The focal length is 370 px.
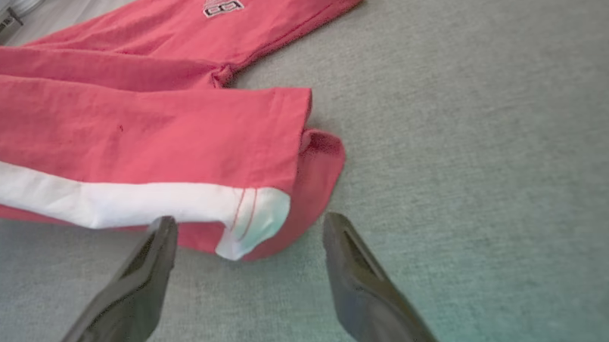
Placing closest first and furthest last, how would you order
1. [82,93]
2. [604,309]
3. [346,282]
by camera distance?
[346,282], [604,309], [82,93]

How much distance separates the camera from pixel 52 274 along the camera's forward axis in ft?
0.570

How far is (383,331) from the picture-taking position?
0.235 feet

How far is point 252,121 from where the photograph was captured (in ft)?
0.542

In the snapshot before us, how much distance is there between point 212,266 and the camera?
0.496ft

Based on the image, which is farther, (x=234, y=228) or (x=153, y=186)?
(x=153, y=186)

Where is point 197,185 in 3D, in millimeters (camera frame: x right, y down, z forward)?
(-42, 6, 143)

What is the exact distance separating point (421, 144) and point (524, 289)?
64 mm

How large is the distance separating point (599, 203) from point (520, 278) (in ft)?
0.117

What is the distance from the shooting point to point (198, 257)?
0.508ft

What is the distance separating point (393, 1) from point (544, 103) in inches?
4.29

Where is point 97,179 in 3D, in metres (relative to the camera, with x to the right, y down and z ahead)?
(-0.098, 0.004, 0.165)

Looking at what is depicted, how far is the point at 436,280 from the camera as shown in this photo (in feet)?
0.420

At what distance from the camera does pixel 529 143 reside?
14.9 cm

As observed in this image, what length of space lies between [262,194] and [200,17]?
0.621ft

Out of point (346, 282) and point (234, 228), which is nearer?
point (346, 282)

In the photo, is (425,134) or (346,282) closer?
(346,282)

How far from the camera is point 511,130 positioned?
0.153m

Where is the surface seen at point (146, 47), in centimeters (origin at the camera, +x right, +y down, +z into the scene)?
(-11.8, -9.3, 26.9)

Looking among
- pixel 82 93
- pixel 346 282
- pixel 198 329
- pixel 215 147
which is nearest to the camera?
pixel 346 282

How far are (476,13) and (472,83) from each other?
5.0 centimetres

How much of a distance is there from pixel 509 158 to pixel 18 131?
8.67 inches

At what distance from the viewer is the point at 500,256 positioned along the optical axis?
0.128 meters
